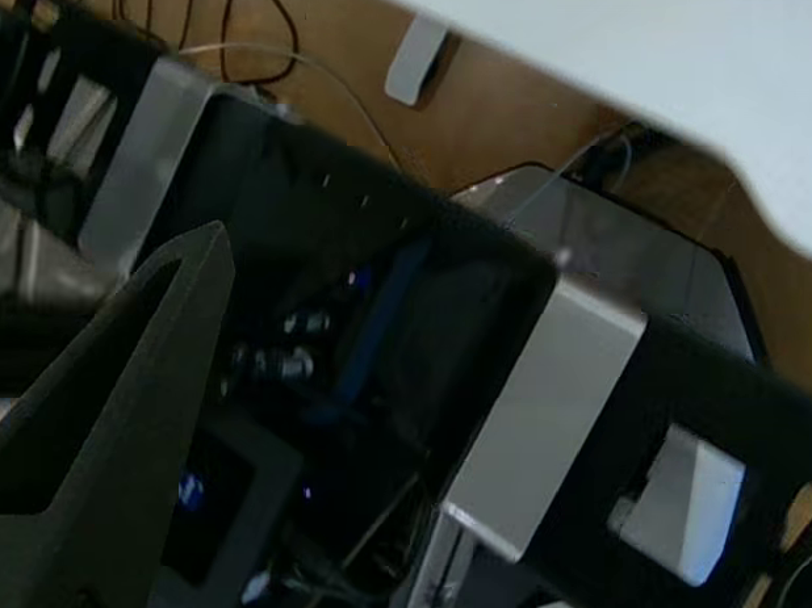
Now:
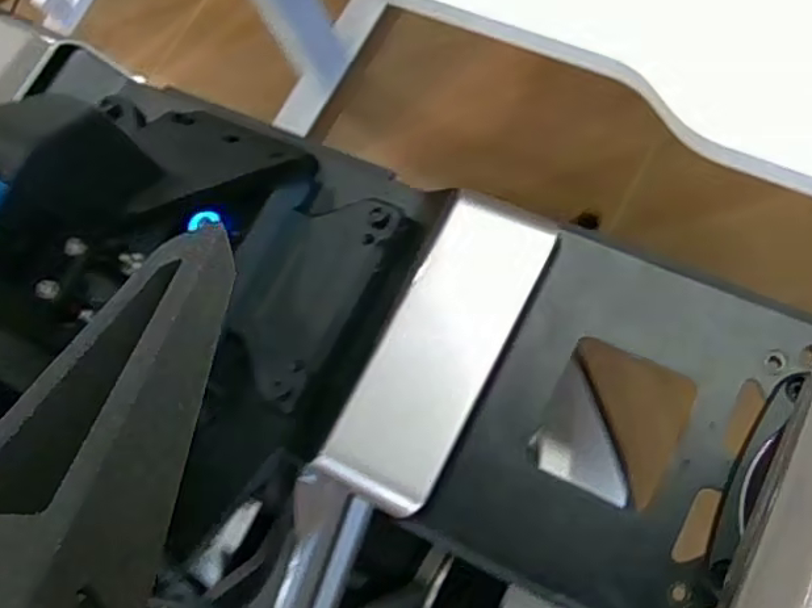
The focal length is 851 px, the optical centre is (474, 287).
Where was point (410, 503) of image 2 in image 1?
[514, 551]
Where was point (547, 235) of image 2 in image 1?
[637, 322]
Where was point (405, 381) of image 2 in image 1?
[513, 444]
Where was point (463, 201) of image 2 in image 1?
[562, 283]
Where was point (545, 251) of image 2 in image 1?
[636, 336]
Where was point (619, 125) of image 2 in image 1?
out of view
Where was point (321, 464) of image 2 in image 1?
[447, 506]
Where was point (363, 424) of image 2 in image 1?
[479, 477]
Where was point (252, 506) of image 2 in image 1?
[398, 521]
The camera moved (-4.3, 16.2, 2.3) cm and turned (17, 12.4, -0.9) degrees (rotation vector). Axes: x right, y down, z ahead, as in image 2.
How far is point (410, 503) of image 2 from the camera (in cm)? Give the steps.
Match in image 1: (514, 551)
Lens distortion: small
Corrected for the turn = (514, 551) rotated by (-17, -12.4, 0.9) degrees = (311, 873)
Disparity in y = 873 - 503 = 370 px
Pixels from centre = 873 - 287 = 586 px
Depth = (focal length * move down - pixels from centre * move ahead) / disparity = (851 * 16.2 - 586 * 2.3) / 370 = (13786.2 - 1347.8) / 370 = 12438.4 / 370 = 33.6 cm
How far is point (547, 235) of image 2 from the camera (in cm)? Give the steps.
Match in image 1: (637, 322)
Lens distortion: small
Corrected for the turn = (637, 322) rotated by (-17, -12.4, 0.9) degrees = (451, 585)
Disparity in y = 585 - 235 = 350 px
Pixels from centre = 585 - 287 = 298 px
Depth = (focal length * move down - pixels from centre * move ahead) / disparity = (851 * 16.2 - 298 * 2.3) / 350 = (13786.2 - 685.4) / 350 = 13100.8 / 350 = 37.4 cm
